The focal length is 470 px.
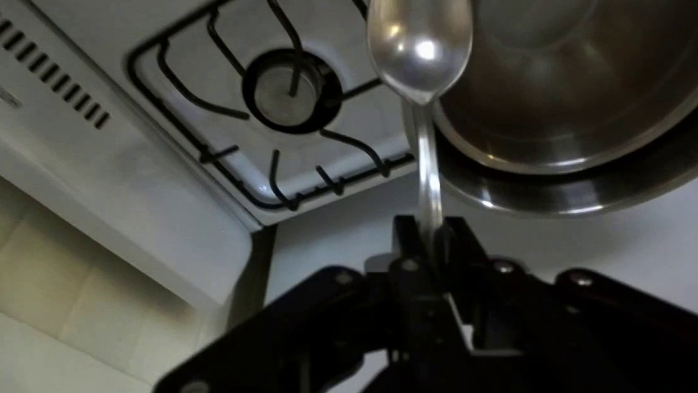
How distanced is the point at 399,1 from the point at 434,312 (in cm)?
12.4

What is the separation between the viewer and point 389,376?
90 millimetres

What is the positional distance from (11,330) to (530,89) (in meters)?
0.473

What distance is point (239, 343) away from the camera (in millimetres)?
96

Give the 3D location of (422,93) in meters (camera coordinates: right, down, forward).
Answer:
(0.029, -0.040, 0.180)

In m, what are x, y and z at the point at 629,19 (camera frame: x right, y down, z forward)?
(0.186, -0.117, 0.311)

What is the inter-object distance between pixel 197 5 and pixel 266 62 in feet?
0.240

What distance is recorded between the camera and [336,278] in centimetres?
11.9

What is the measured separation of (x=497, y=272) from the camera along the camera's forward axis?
0.410 ft

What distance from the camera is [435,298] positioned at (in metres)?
0.105

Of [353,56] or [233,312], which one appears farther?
[233,312]

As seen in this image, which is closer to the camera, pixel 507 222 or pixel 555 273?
pixel 555 273

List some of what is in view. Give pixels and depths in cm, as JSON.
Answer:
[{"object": "smaller steel bowl", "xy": [568, 61], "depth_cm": 33.8}]

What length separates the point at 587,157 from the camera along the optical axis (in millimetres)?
332

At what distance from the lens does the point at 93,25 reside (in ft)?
1.293

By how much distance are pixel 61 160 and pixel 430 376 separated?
15.81 inches

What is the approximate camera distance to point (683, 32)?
293 millimetres

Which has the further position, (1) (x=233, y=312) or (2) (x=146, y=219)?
(1) (x=233, y=312)
